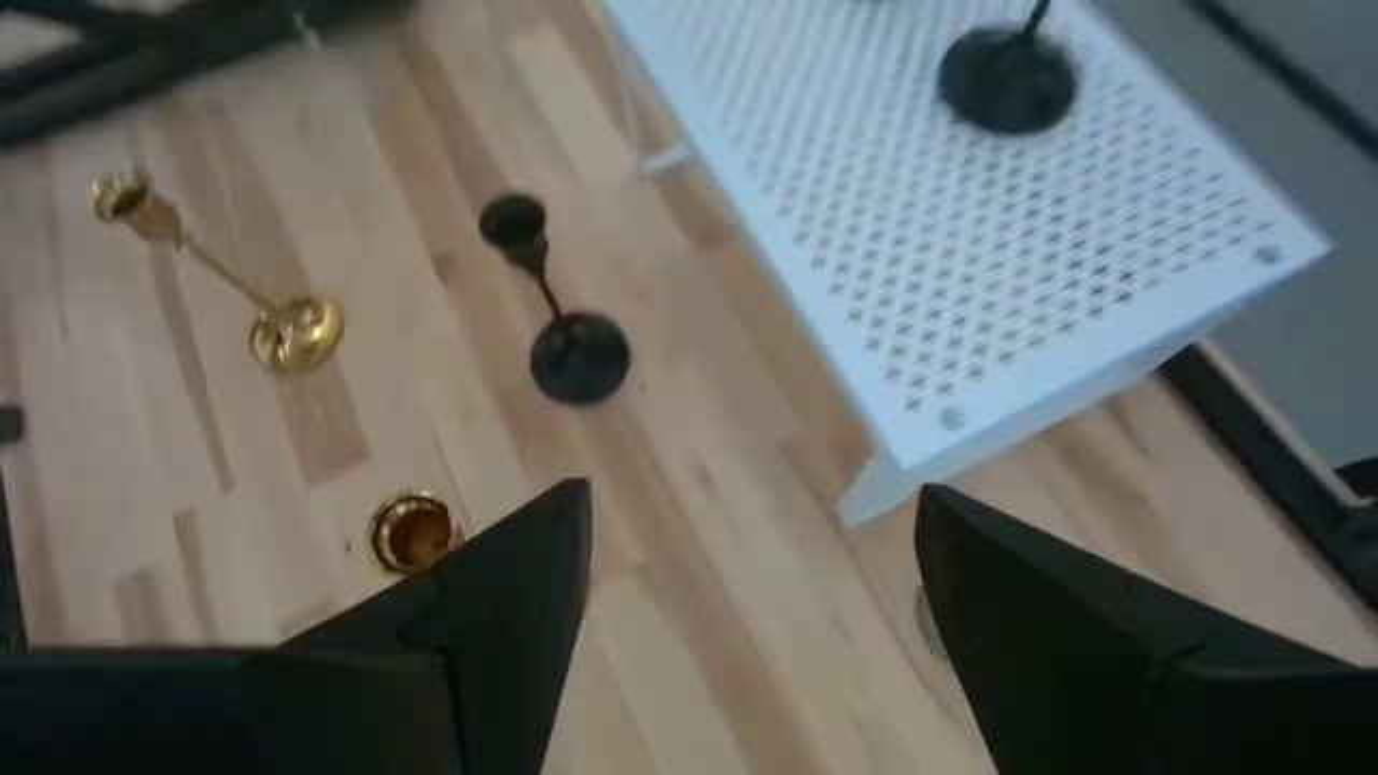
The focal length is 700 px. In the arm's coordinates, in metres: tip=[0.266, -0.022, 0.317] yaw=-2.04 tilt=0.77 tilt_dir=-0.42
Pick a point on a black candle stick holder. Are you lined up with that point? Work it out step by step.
Black candle stick holder: pixel (582, 354)
Where the gripper would land, going straight down: (738, 646)
Error right in the image ≈ -0.099 m
Error up in the image ≈ 0.182 m
Image right, in the arm's axes = (cos(yaw), sin(yaw)) = (cos(-2.04), sin(-2.04)) = (-0.452, -0.892)
Image up, in the arm's axes = (-sin(yaw), cos(yaw)) = (0.892, -0.452)
Move = error right * image right + error up * image up = -0.099 * (-0.452, -0.892) + 0.182 * (0.892, -0.452) = (0.207, 0.006) m
Target = tip + move = (0.266, -0.022) + (0.207, 0.006) = (0.473, -0.016) m
Length of the move = sqrt(0.207^2 + 0.006^2) = 0.207 m
Lined up (within 0.02 m)? 0.207 >= 0.02, so no
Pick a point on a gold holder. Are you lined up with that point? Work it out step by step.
Gold holder: pixel (414, 534)
Where the gripper would land, going straight down: (738, 646)
Error right in the image ≈ -0.204 m
Error up in the image ≈ 0.066 m
Image right, in the arm's axes = (cos(yaw), sin(yaw)) = (cos(-2.04), sin(-2.04)) = (-0.452, -0.892)
Image up, in the arm's axes = (-sin(yaw), cos(yaw)) = (0.892, -0.452)
Move = error right * image right + error up * image up = -0.204 * (-0.452, -0.892) + 0.066 * (0.892, -0.452) = (0.151, 0.152) m
Target = tip + move = (0.266, -0.022) + (0.151, 0.152) = (0.417, 0.130) m
Length of the move = sqrt(0.151^2 + 0.152^2) = 0.214 m
Lined up (within 0.02 m)? 0.214 >= 0.02, so no
